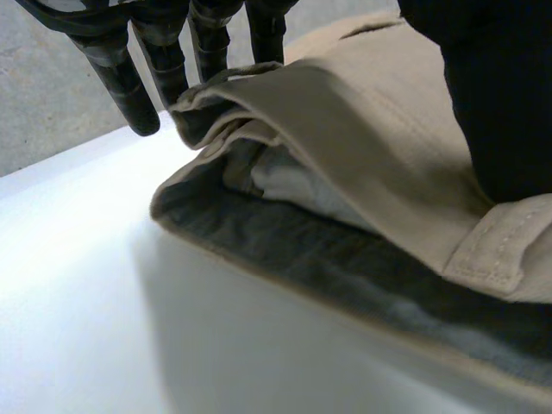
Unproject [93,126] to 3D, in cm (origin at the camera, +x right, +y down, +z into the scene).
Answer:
(-28.6, -13.1, 52.5)

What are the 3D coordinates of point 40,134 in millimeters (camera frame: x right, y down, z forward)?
(-349, -112, 496)

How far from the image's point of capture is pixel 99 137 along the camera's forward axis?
0.523 meters

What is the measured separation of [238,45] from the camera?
1.959ft

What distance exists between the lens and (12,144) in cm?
48.3

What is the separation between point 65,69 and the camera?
1.593ft

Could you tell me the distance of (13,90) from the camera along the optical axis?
0.464 metres

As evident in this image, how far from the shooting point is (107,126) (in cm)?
53.5

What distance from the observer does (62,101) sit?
0.495 metres

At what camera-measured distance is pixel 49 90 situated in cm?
48.4

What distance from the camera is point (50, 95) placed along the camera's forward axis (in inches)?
19.13

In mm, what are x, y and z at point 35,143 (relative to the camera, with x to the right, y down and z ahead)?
(-356, -98, 495)
